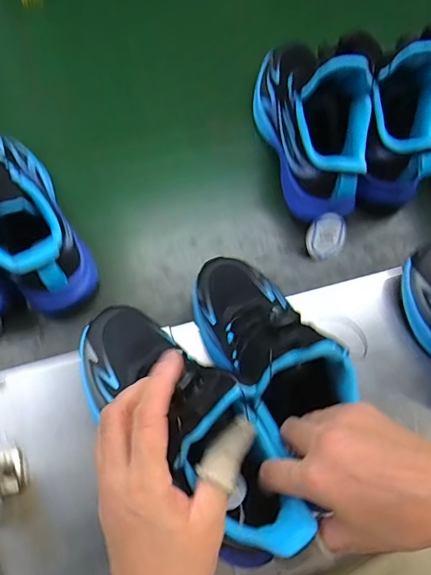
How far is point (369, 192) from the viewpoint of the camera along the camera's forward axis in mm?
493

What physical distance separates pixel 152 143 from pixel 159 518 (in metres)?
0.43

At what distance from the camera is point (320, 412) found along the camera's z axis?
306 millimetres

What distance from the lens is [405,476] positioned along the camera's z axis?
24.5 cm

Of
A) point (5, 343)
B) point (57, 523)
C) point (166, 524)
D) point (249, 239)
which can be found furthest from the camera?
point (249, 239)

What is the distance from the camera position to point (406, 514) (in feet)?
0.79

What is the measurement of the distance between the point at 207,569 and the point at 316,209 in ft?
1.14

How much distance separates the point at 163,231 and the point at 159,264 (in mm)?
40

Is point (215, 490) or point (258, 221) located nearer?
point (215, 490)

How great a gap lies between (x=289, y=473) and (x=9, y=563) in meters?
0.26

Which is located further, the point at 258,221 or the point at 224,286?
the point at 258,221

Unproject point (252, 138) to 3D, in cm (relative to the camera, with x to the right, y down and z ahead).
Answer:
(4.5, -18.3, 53.9)

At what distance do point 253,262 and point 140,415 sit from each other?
27.0 cm

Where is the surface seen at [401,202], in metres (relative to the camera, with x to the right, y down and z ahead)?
(0.215, -0.098, 0.506)

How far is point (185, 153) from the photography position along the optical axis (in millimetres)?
529

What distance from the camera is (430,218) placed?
1.725 feet

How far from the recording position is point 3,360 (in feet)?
1.42

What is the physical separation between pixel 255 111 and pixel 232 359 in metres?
0.34

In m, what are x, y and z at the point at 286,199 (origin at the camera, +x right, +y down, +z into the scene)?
(0.083, -0.102, 0.509)

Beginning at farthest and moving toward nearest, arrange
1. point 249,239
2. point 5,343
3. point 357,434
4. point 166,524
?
1. point 249,239
2. point 5,343
3. point 357,434
4. point 166,524

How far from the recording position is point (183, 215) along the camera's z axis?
1.631 ft

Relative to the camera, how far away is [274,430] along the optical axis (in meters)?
0.31

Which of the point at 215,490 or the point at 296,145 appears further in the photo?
the point at 296,145
